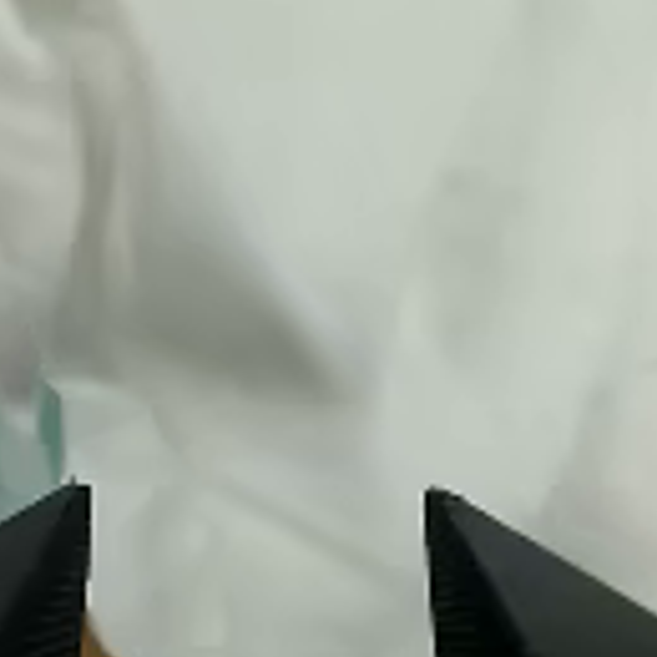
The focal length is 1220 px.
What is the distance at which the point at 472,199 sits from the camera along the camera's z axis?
319mm

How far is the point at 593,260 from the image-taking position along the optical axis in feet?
1.099

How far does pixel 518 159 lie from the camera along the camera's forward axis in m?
0.323

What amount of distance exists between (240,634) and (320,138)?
126 millimetres

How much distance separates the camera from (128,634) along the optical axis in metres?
0.296

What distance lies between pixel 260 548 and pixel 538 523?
0.082 metres

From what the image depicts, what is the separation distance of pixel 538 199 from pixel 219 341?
0.095 meters

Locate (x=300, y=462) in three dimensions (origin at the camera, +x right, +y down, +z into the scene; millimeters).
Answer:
(-7, 34, 308)

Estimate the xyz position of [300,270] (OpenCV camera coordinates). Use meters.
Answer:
(-0.007, -0.014, 0.300)

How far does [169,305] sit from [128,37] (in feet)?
0.209

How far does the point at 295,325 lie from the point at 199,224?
0.035 meters

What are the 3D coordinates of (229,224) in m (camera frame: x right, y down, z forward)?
(-0.024, -0.025, 0.293)

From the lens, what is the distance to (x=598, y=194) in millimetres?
334

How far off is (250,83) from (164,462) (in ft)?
0.312

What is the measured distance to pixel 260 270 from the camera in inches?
11.66

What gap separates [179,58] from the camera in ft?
0.940

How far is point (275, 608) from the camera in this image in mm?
308

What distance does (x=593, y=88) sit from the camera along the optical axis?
331 millimetres
